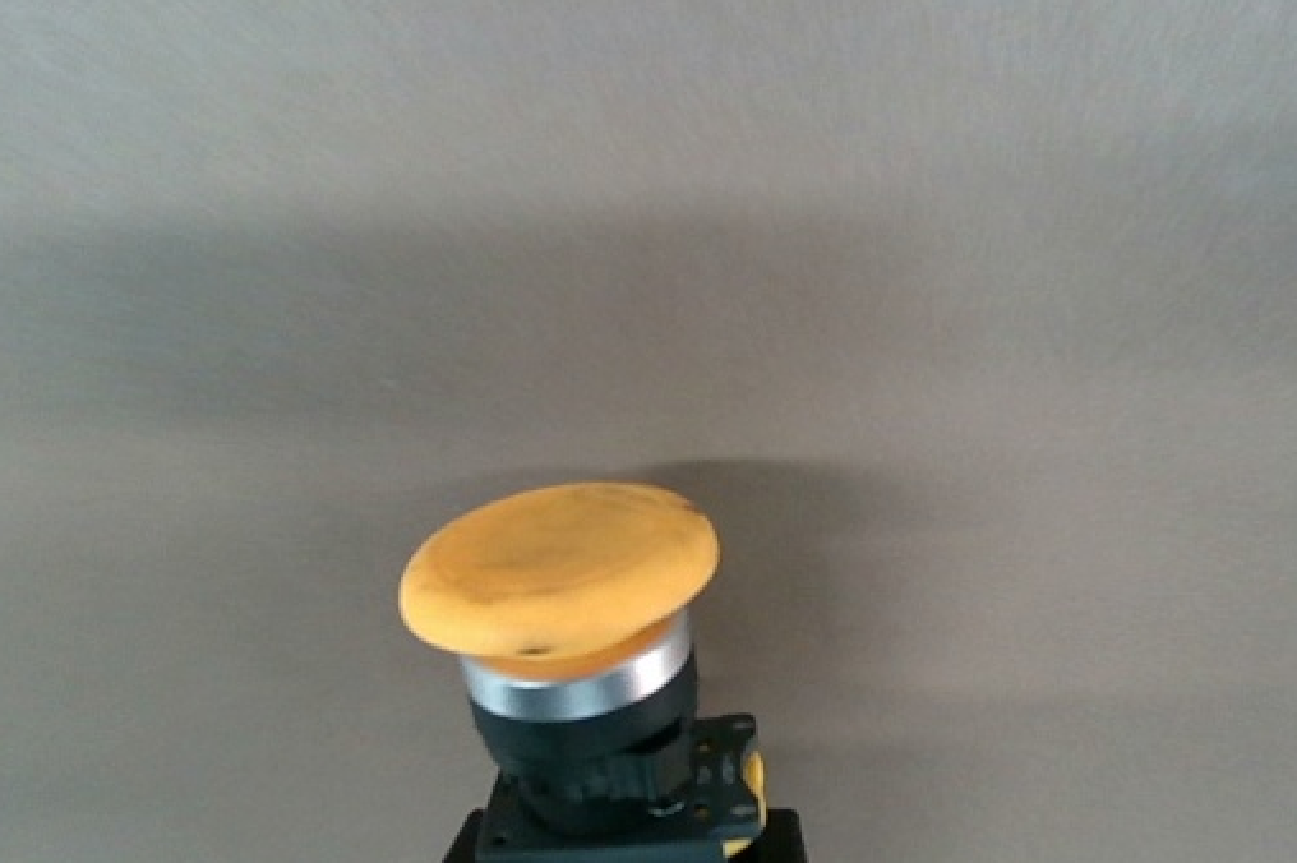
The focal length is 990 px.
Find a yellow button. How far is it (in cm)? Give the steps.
Location: (537, 580)
Edges: (401, 610), (716, 547)
Span in pixels = sqrt((716 - 401)^2 + (610 - 547)^2) = 321 px
Real span: about 3.8 cm
Depth = focal length * real span / span in pixels = 990 * 3.8 / 321 = 11.7 cm
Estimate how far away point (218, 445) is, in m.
0.154
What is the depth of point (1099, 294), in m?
0.135
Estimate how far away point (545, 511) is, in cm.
12.5
